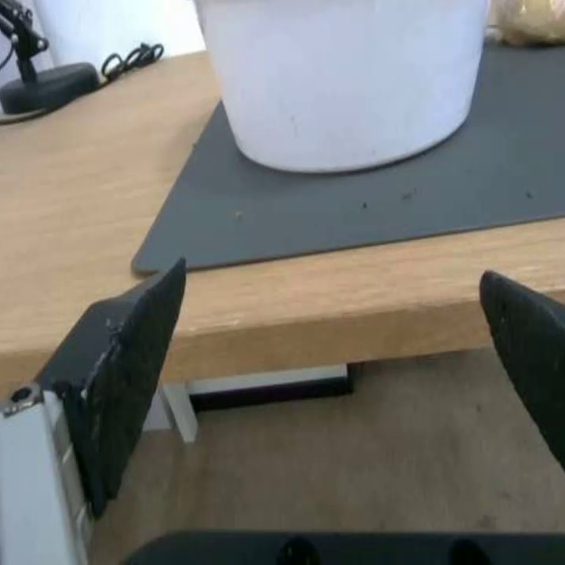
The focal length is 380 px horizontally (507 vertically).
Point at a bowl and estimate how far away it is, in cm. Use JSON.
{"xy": [342, 78], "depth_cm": 20.8}
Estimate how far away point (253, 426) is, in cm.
108.2
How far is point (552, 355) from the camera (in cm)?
8.9
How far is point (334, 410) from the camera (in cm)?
108.1
